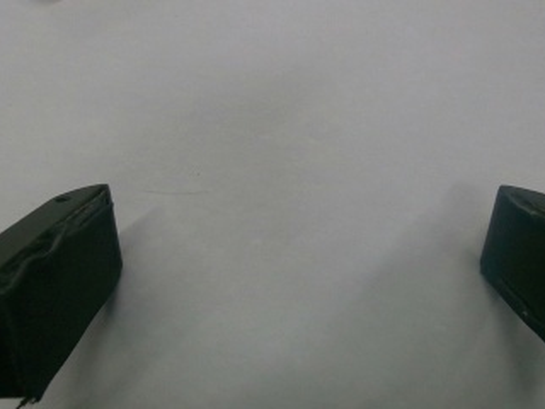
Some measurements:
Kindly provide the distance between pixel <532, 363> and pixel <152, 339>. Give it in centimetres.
9.1 centimetres.
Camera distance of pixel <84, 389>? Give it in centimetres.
8.5 centimetres.
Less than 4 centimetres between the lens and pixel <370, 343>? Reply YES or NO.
NO.
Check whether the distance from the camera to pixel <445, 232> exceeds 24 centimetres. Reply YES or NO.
NO.
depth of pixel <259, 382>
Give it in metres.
0.085 metres.
